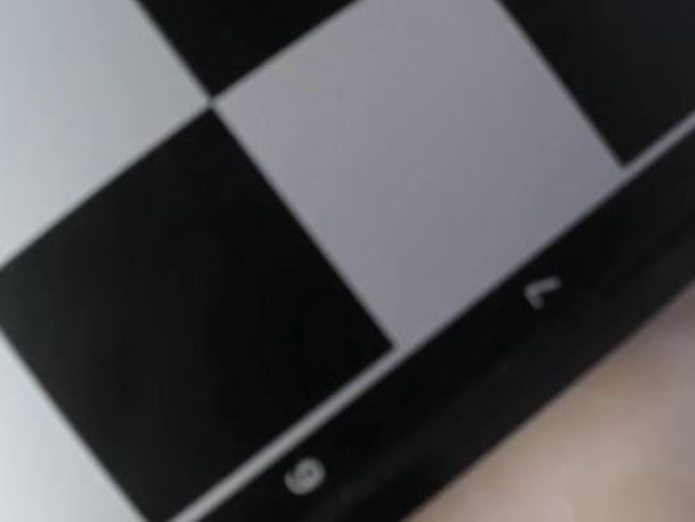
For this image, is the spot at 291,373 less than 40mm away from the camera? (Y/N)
N
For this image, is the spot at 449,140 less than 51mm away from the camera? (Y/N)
N
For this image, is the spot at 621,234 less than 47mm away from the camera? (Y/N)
N
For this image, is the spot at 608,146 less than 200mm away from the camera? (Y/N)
Y
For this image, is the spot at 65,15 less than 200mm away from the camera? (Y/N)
Y
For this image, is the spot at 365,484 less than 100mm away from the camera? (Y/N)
Y
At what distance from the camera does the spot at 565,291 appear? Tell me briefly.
Measured from the camera, the spot at 565,291 is 85mm away.
